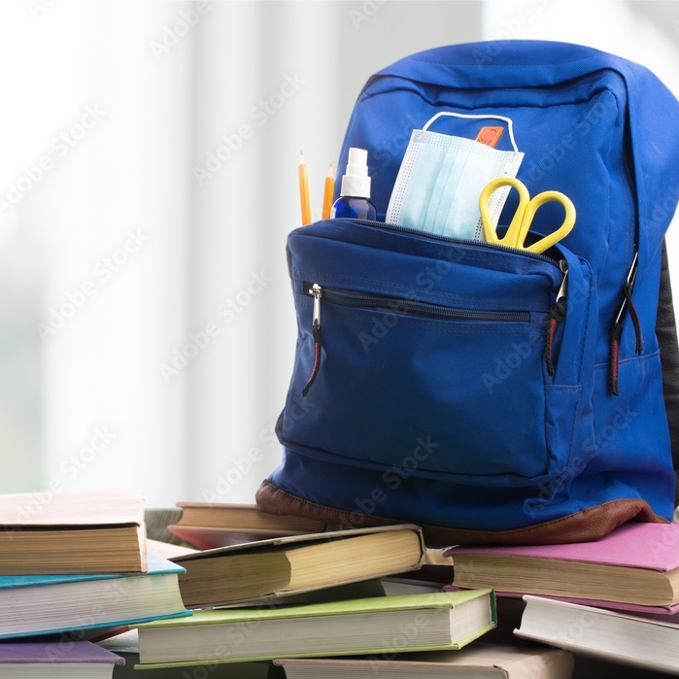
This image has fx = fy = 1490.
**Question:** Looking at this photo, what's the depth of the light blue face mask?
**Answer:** Roughly 1226 millimetres from the viewpoint.

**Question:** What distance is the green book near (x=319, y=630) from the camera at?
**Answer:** Looks like 1034 millimetres.

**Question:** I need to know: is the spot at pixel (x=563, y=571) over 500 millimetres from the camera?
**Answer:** yep

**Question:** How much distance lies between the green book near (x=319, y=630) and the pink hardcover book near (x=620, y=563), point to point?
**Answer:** Looks like 221 millimetres.

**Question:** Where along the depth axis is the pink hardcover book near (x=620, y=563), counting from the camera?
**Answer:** Around 1064 millimetres.

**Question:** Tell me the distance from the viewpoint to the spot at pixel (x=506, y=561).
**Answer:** About 1122 millimetres.

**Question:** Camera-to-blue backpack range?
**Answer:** Its depth is about 1164 millimetres.

